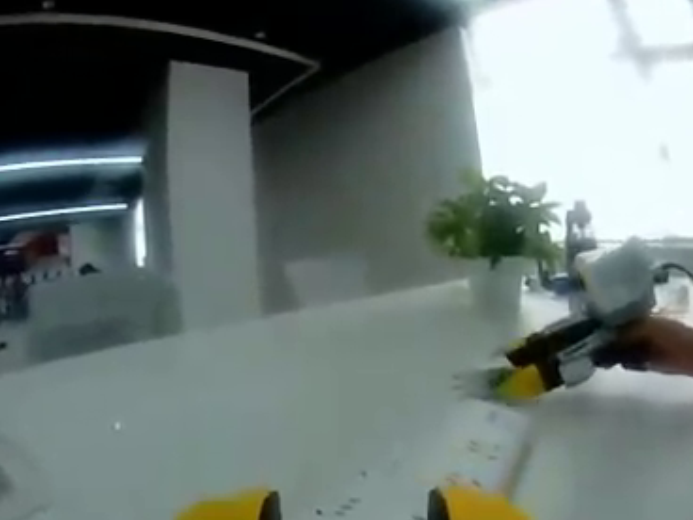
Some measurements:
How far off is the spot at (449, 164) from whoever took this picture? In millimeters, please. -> about 2506 millimeters
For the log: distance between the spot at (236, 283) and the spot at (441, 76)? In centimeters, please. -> about 205.8 centimeters
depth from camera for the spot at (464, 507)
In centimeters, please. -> about 9.0 centimeters
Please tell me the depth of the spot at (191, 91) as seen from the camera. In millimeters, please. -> about 2608 millimeters
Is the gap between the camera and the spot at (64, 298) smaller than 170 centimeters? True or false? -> true
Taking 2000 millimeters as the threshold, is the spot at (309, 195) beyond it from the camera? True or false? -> true
